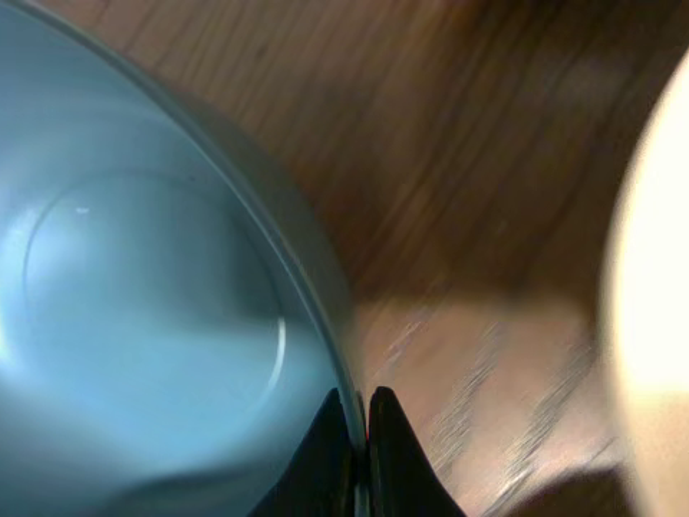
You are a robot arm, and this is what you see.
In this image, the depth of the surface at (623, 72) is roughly 12.8 centimeters.
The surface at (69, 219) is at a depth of 13.5 centimeters.
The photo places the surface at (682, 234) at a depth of 12.5 centimeters.
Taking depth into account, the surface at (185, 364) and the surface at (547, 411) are 11.0 centimeters apart.
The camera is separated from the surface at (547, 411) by 13.9 centimeters.
